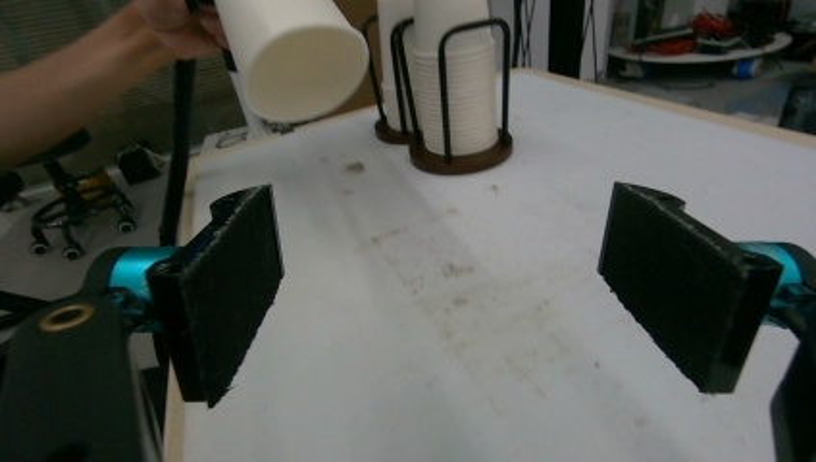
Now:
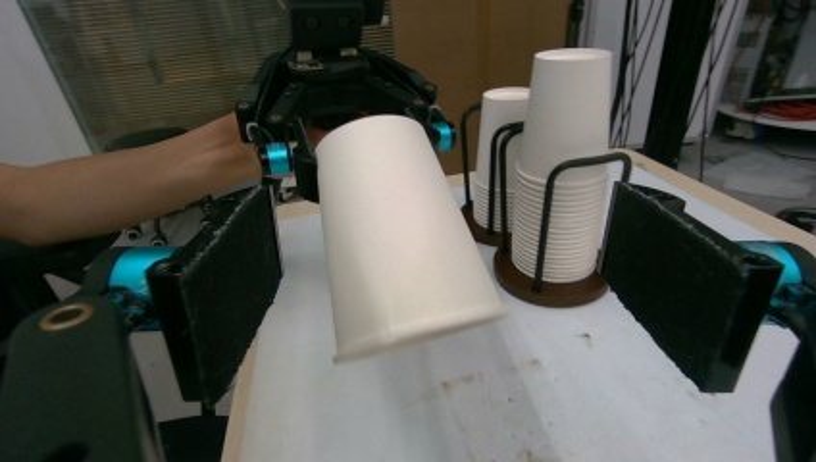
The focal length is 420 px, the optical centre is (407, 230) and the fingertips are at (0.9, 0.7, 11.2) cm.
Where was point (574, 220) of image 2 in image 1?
[469, 89]
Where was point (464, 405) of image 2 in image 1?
[393, 248]
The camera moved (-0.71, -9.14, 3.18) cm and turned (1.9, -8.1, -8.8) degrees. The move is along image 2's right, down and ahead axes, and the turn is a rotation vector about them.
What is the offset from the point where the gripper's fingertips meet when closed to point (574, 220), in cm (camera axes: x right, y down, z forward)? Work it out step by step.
Same point in image 1: (469, 89)
Lens distortion: small
With the camera's turn undone = (469, 89) rotated by (-1.9, 8.1, 8.8) degrees = (551, 116)
Disparity in y = 116 − 220 = -104 px
Pixels from centre = 116 − 230 = -114 px
Depth = (focal length × move down − pixels from centre × move ahead) ÷ disparity = (420 × (-9.14) − (-114) × 3.18) ÷ (-104) = (-3838.8 − (-362.52)) ÷ (-104) = -3476.28 ÷ (-104) = 33.4 cm
Right of the camera = (x − centre x) × depth ÷ focal length = (574 − 407) × 33.4 ÷ 420 = 13.3 cm
Down from the camera = (y − centre y) × depth ÷ focal length = (220 − 230) × 33.4 ÷ 420 = -0.8 cm
From the fingertips = (right, down, depth) − fingertips = (13.3, -0.8, 33.4) − (0.9, 0.7, 11.2) = (12.4, -1.5, 22.2) cm
Would the fingertips close on that exact spot? no
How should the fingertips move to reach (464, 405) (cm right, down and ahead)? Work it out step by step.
Same point in image 1: (393, 248)
Lens distortion: small
With the camera's turn undone = (393, 248) rotated by (-1.9, 8.1, 8.8) degrees = (449, 264)
Disparity in y = 264 − 405 = -141 px
Pixels from centre = 264 − 230 = 34 px
Depth = (focal length × move down − pixels from centre × move ahead) ÷ disparity = (420 × (-9.14) − 34 × 3.18) ÷ (-141) = (-3838.8 − 108.12) ÷ (-141) = -3946.92 ÷ (-141) = 28.0 cm
Right of the camera = (x − centre x) × depth ÷ focal length = (464 − 407) × 28.0 ÷ 420 = 3.8 cm
Down from the camera = (y − centre y) × depth ÷ focal length = (405 − 230) × 28.0 ÷ 420 = 11.7 cm
From the fingertips = (right, down, depth) − fingertips = (3.8, 11.7, 28.0) − (0.9, 0.7, 11.2) = (2.9, 11.0, 16.8) cm
Would the fingertips close on that exact spot? no
